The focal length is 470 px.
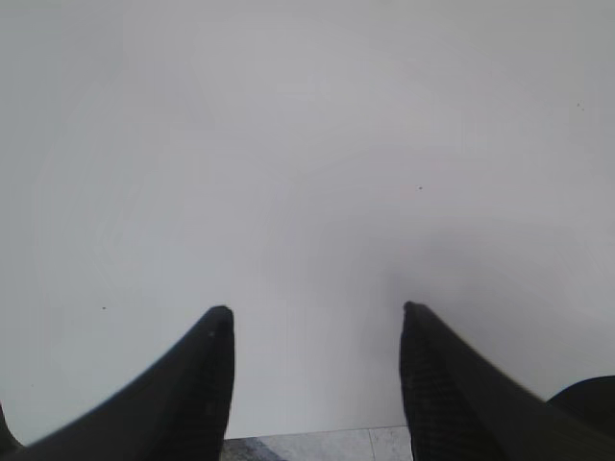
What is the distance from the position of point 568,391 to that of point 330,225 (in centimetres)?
18.9

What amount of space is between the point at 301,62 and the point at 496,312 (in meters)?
0.208

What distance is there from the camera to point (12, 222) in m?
0.360

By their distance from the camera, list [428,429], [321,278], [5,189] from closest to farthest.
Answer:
[428,429], [321,278], [5,189]

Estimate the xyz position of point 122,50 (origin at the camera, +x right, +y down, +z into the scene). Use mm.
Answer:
(-128, -114, 329)

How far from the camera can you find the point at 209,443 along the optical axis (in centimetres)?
9.7

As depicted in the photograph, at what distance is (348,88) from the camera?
0.308 metres

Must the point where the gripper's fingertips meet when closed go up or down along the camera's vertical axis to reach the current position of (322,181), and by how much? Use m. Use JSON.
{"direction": "up", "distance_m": 0.054}

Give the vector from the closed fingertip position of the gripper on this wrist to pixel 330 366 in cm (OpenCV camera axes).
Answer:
(1.4, 7.5, 21.5)

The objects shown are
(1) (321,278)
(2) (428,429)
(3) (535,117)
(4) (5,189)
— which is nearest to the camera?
(2) (428,429)

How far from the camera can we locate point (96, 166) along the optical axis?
1.127ft

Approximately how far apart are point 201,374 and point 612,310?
11.92 inches

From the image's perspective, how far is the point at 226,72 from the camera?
319mm

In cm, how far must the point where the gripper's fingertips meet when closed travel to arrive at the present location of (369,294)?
20.9

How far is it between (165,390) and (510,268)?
0.905 ft

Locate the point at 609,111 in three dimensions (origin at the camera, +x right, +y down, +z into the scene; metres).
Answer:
(0.181, -0.062, 0.286)

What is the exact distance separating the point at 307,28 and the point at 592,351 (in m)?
0.278

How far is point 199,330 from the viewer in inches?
4.00

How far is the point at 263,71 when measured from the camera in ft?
1.035

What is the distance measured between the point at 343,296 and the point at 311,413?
90 mm

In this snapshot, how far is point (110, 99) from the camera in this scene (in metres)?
0.335

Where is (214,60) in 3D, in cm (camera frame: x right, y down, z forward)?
(-6.2, -10.4, 31.9)

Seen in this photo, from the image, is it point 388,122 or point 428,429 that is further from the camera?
point 388,122

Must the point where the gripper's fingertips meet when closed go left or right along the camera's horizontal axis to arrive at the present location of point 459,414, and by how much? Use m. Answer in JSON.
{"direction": "right", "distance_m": 0.023}

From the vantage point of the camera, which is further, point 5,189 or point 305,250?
point 5,189

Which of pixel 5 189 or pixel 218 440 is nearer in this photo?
pixel 218 440

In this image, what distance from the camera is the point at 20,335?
0.372m
